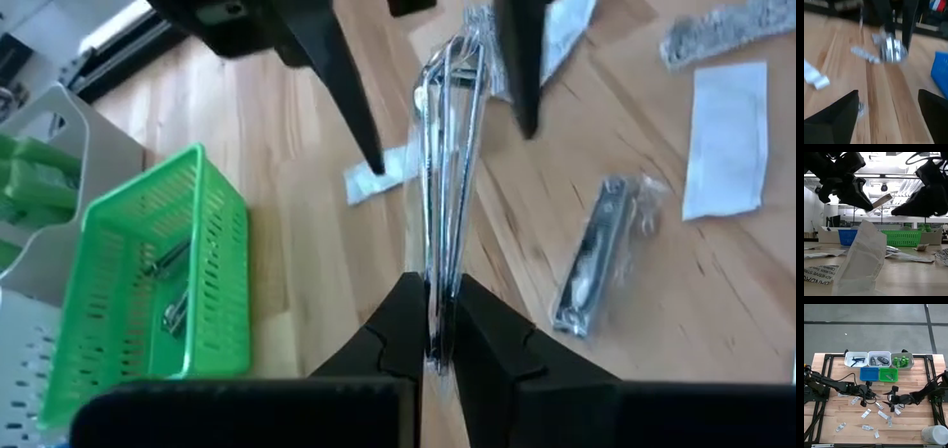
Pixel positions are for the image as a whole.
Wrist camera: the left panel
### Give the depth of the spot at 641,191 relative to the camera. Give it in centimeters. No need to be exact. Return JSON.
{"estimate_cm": 20}

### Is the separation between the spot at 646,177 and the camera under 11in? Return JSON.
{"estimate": true}

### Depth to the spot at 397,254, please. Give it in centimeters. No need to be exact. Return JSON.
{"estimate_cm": 24}

